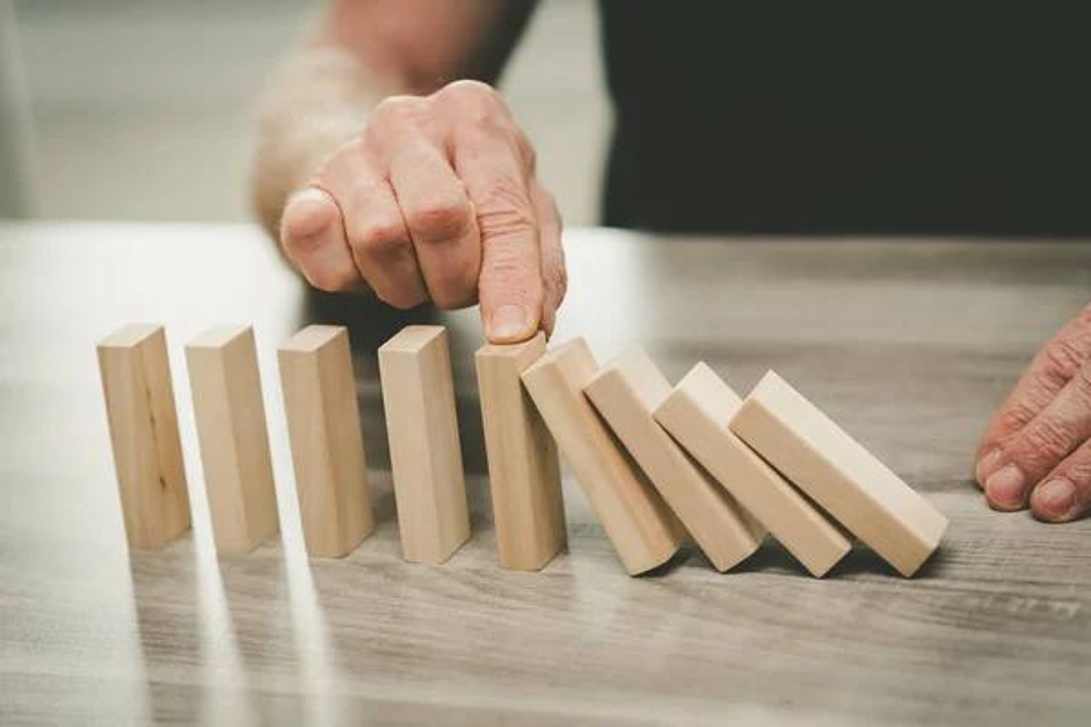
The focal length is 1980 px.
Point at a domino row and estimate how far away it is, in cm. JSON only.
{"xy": [528, 413], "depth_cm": 61.4}
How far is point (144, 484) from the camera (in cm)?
65.2
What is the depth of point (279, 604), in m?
0.609
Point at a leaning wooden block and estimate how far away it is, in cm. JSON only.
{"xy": [424, 444], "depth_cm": 62.3}
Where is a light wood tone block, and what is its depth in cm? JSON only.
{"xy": [602, 460], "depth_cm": 61.2}
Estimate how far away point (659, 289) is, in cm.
90.1
